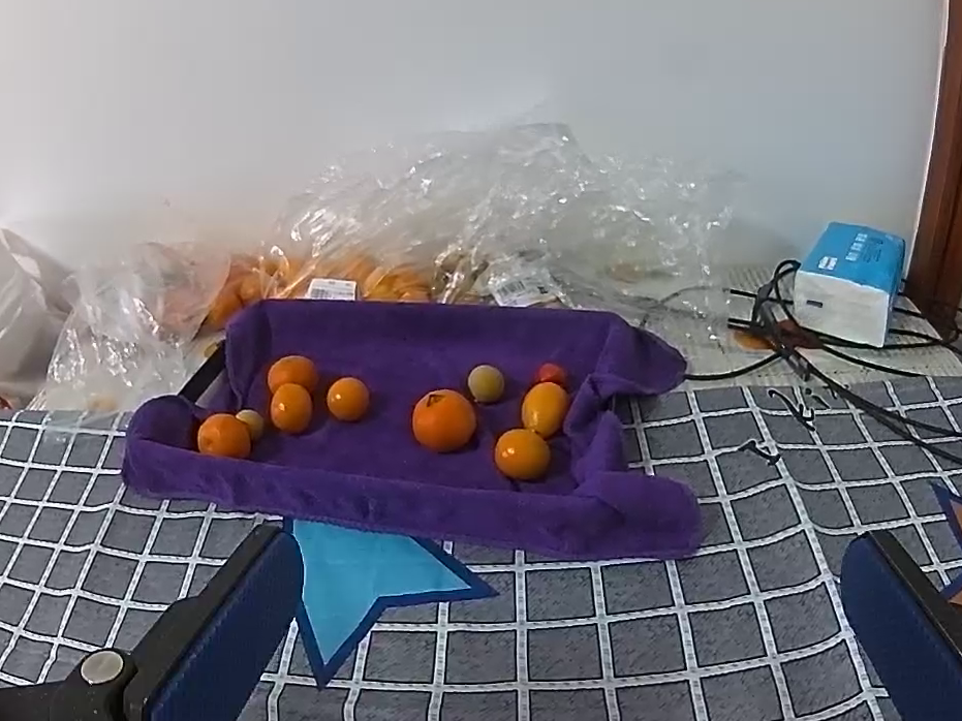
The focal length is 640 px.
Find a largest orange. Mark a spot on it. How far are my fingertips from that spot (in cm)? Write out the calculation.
Where the fingertips would meet: at (577, 526), depth ~ 12.9 cm
Largest orange: at (444, 419), depth ~ 40.6 cm
Forward = object depth - fingertip depth = 40.6 - 12.9 = 27.7 cm
Right of the fingertips ~ -8.4 cm
Down from the fingertips ~ 0.8 cm
Total distance = sqrt(forward**2 + right**2 + down**2) = sqrt(27.7**2 + (-8.4)**2 + 0.8**2) = 29.0 cm
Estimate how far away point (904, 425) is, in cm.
43.8
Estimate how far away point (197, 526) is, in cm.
35.8
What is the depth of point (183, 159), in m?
0.591
